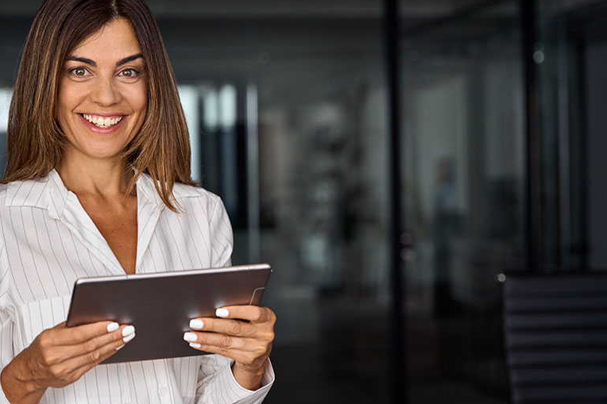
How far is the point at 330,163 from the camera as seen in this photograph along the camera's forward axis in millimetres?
5643

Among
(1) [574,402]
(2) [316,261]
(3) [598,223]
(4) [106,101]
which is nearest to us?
(4) [106,101]

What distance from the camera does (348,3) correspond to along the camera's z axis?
5631 mm

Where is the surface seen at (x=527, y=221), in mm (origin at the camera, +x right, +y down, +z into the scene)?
(1426, 128, 5853)

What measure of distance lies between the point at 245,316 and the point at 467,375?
484 cm

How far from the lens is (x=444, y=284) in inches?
229

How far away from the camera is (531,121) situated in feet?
19.2

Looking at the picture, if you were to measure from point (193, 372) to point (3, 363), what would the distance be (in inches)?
11.8

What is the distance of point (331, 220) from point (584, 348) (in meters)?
2.66

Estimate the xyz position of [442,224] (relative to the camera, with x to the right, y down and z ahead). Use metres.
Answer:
(0.89, 0.14, 5.84)

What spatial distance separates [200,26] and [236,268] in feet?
14.7

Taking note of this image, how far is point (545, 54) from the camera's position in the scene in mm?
5871

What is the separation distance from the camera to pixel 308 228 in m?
5.61

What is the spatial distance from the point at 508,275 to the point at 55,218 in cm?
210

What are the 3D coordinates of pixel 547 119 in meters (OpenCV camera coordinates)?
(1.55, -0.53, 5.86)

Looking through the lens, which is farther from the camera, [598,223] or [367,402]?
[598,223]

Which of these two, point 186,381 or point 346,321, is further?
point 346,321

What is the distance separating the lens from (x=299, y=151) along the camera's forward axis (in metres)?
5.58

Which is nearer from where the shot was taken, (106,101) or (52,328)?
(52,328)

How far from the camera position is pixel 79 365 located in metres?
1.12

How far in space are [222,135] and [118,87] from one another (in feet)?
13.4

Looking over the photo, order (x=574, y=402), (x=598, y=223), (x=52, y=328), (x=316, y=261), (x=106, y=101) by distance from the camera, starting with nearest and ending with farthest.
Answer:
(x=52, y=328) < (x=106, y=101) < (x=574, y=402) < (x=316, y=261) < (x=598, y=223)

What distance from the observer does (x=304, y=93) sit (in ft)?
18.3
